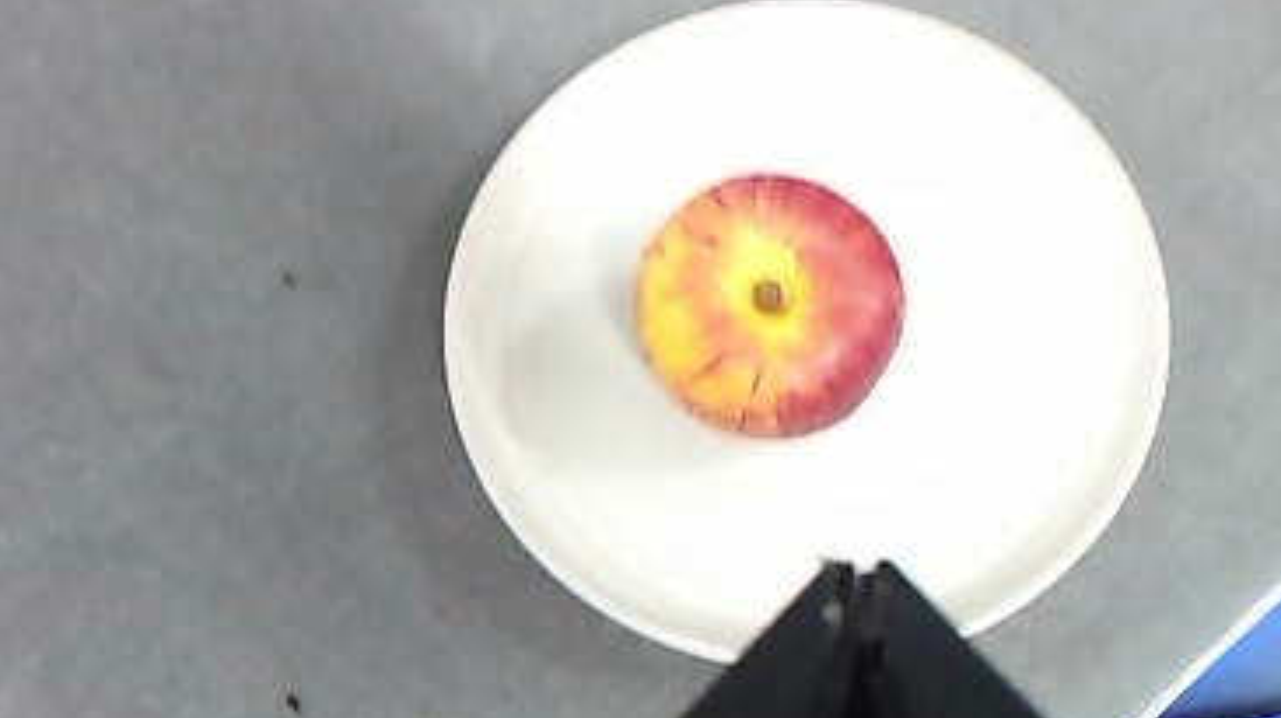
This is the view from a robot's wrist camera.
(1) Taking max over x of the image's centre point and the plate at column 999, row 446, which would be picked, the object or the centre?
Solution: The object.
(2) To move the plate at column 999, row 446 closer to the middle of the picture, which way would it have to go, left or right?
Solution: Left.
